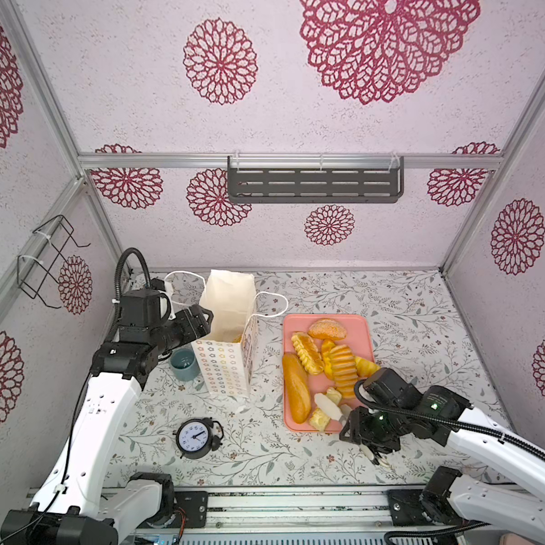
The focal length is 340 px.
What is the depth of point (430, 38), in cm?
75.3
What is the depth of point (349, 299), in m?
1.16
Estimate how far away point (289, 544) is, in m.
0.72
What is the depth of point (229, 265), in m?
1.26
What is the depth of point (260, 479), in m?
0.80
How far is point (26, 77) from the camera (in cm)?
76.6
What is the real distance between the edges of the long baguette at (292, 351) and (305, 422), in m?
0.19
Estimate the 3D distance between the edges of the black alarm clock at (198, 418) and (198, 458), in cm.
9.2
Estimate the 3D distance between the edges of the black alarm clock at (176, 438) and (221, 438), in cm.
11.0
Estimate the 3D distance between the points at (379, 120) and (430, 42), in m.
0.18
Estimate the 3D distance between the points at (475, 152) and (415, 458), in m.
0.84
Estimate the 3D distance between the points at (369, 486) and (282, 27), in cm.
105.0
